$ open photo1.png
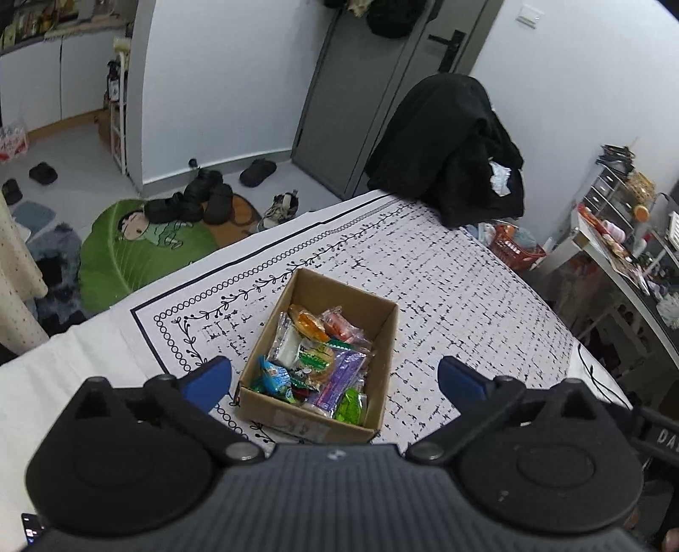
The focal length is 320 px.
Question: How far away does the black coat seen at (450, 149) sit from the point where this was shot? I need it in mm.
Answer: 690 millimeters

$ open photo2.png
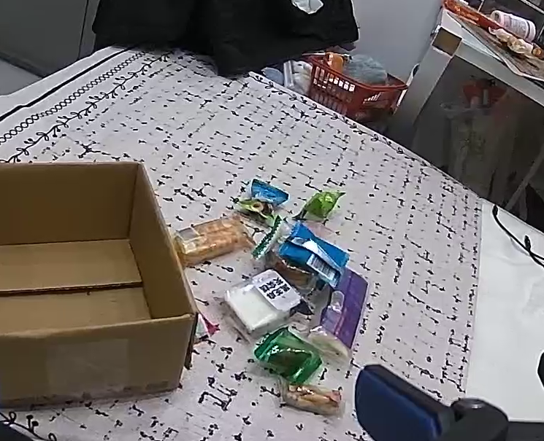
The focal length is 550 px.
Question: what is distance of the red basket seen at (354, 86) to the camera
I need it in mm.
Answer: 902 millimeters

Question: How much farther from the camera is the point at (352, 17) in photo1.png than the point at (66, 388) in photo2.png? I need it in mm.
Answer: 766 millimeters

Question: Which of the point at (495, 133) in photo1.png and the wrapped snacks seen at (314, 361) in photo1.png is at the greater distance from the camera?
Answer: The point at (495, 133) in photo1.png

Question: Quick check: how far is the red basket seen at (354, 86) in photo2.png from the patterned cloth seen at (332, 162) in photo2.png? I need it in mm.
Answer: 192 millimeters

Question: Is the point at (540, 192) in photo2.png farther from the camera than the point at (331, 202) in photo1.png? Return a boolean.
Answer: False

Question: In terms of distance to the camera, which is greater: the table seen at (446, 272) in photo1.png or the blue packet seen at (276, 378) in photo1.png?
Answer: The table

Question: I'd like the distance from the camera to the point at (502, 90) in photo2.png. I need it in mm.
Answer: 1081 millimeters

